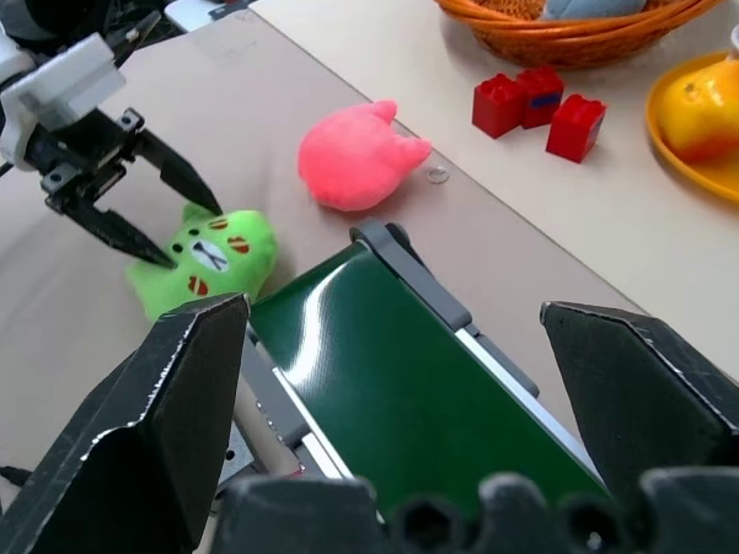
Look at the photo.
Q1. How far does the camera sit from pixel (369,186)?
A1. 35.4 centimetres

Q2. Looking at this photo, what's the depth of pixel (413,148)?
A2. 36.1 centimetres

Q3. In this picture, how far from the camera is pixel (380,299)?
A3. 25.6 centimetres

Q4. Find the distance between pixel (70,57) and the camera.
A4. 23.7 centimetres

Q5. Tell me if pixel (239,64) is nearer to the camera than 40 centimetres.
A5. No

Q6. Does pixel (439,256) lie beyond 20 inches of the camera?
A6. No

